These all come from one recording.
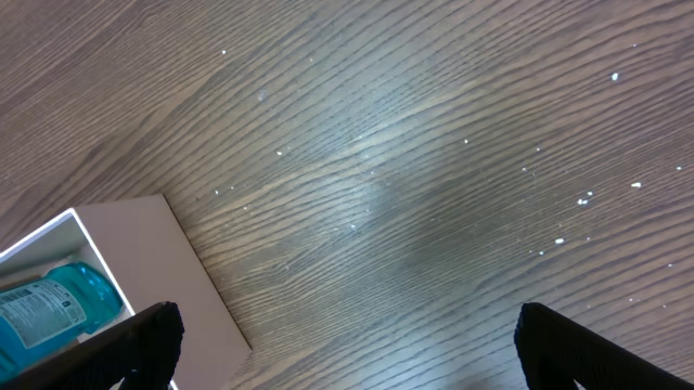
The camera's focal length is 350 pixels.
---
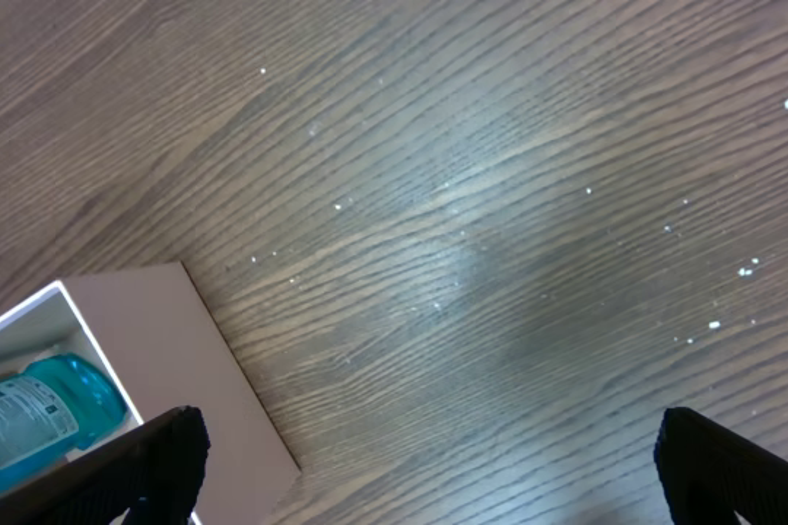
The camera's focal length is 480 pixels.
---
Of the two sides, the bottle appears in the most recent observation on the left.
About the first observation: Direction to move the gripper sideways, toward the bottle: left.
